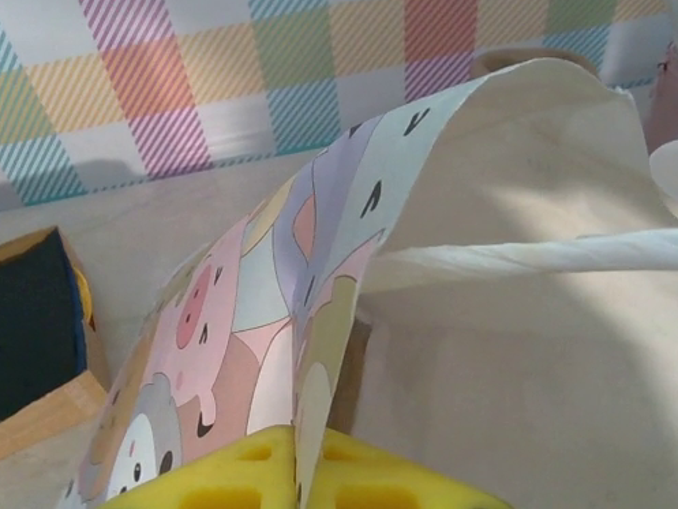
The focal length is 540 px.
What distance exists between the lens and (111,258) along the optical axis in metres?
0.581

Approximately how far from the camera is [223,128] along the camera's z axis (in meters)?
0.674

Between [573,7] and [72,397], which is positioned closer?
[72,397]

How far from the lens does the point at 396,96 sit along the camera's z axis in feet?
2.284

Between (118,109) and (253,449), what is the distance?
2.093 ft

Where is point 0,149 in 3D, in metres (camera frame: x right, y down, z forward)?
(-0.420, -0.131, 0.628)

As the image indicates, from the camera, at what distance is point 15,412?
39.0cm

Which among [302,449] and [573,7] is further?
[573,7]

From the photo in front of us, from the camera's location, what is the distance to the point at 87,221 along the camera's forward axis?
63.2 cm

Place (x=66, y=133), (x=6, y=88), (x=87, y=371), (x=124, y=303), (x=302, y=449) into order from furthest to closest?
1. (x=66, y=133)
2. (x=6, y=88)
3. (x=124, y=303)
4. (x=87, y=371)
5. (x=302, y=449)

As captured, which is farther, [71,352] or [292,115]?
[292,115]

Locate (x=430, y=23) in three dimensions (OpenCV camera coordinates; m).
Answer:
(0.107, -0.272, 0.641)

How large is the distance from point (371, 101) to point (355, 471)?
2.166ft

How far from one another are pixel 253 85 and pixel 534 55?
1.030 ft

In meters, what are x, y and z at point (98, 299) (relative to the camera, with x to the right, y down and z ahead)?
(-0.250, 0.047, 0.538)

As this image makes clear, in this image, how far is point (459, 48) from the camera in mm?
670

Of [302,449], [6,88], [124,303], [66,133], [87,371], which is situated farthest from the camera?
[66,133]

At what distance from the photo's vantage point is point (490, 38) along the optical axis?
67.0cm

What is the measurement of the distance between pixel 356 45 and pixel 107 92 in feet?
0.988

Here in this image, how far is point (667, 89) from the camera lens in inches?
22.34

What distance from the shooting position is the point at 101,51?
578 millimetres

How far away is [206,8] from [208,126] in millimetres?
144

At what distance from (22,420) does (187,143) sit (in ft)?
1.296
